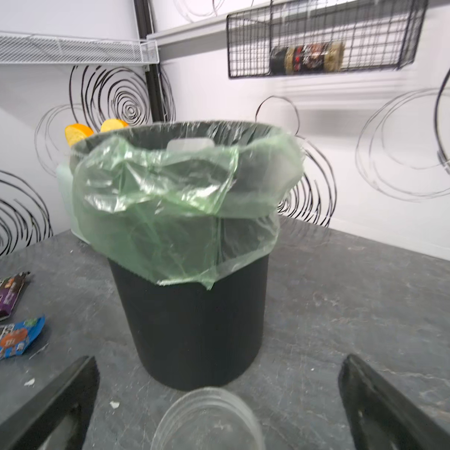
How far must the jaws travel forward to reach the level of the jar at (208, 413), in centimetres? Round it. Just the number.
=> 9
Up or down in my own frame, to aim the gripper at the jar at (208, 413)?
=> down
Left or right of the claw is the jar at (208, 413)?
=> left
